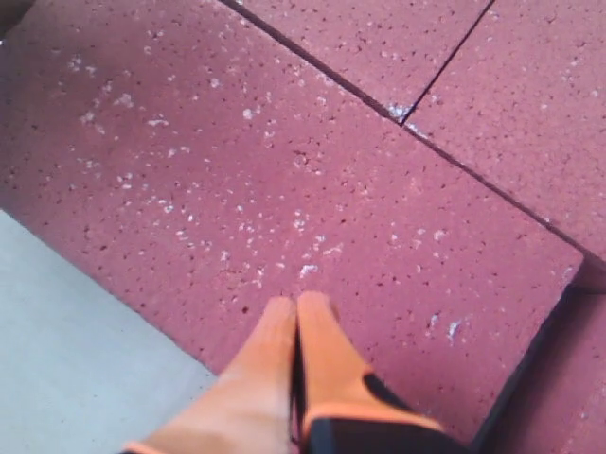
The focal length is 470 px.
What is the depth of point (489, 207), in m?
0.178
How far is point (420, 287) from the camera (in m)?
0.173
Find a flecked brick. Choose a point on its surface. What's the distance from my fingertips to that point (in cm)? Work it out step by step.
Where the fingertips would meet: at (299, 330), depth ≈ 12.0 cm
Flecked brick: at (186, 160), depth ≈ 18.0 cm
Ahead = object depth − fingertip depth = 18.0 − 12.0 = 6.0 cm
Right of the fingertips ≈ -4.4 cm
Down from the fingertips ≈ -5.0 cm
Distance = √(ahead² + right² + down²) = √(6.0² + (-4.4)² + (-5.0)²) = 9.0 cm
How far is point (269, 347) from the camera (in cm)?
8.9
